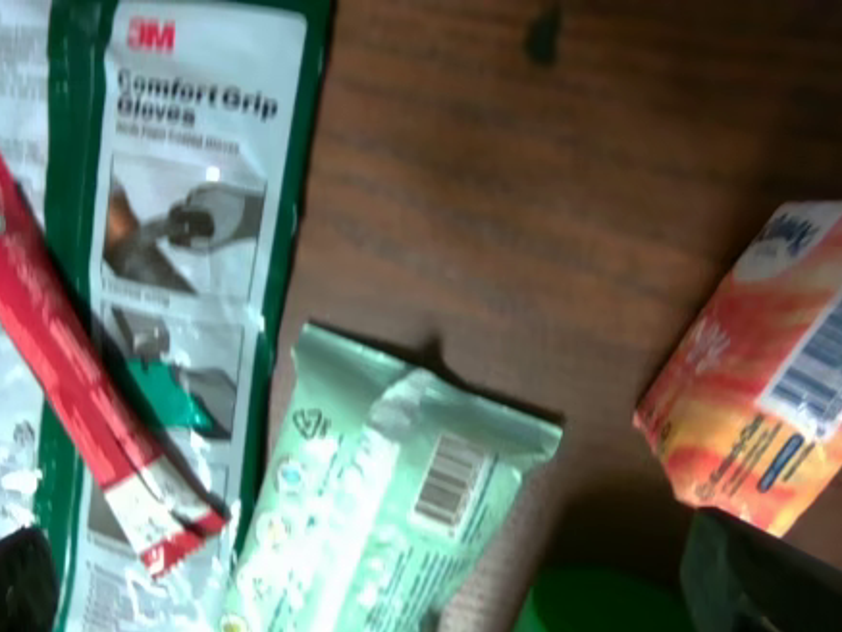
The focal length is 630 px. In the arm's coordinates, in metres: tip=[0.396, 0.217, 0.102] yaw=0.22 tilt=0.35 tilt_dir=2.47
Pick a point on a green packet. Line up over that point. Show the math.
Green packet: pixel (405, 455)
Going straight down, the gripper lands at: (427, 414)
Gap right in the picture: about -0.006 m
Gap up in the picture: about -0.012 m
Picture right, in the arm's axes = (cos(yaw), sin(yaw)) = (cos(0.22), sin(0.22)) = (0.976, 0.218)
Picture up, in the arm's axes = (-sin(yaw), cos(yaw)) = (-0.218, 0.976)
Move = gap right * picture right + gap up * picture up = -0.006 * (0.976, 0.218) + (-0.012) * (-0.218, 0.976) = (-0.003, -0.013) m
New position = tip + move = (0.396, 0.217) + (-0.003, -0.013) = (0.393, 0.204) m
Distance to move = sqrt((-0.003)^2 + (-0.013)^2) = 0.013 m
Lined up already (within 0.02 m)? 0.013 < 0.02, so yes
